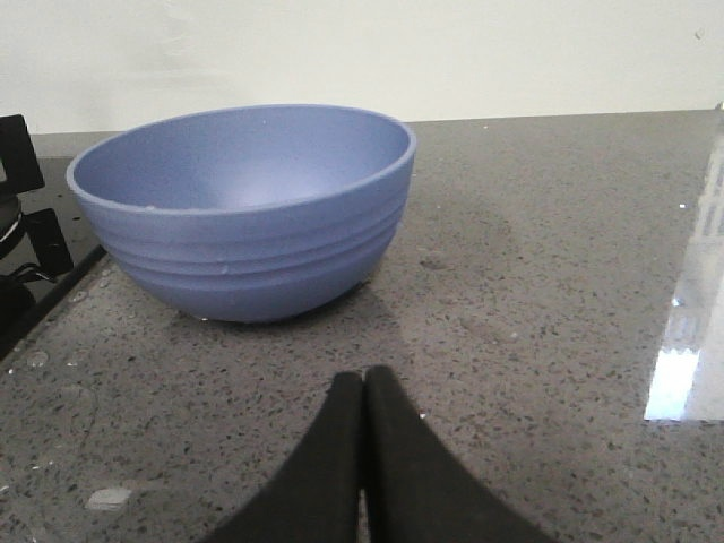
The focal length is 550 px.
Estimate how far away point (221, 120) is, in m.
0.301
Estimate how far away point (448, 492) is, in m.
0.071
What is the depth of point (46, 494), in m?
0.177
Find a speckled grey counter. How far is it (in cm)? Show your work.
Position in the image: (544, 283)
Edges: (44, 327), (662, 327)
Apparent size = 662 − 44 = 618 px
Actual size ≈ 27.6 cm
Distance from the camera = focal length × actual size / apparent size = 550 × 27.6 / 618 = 24.6 cm
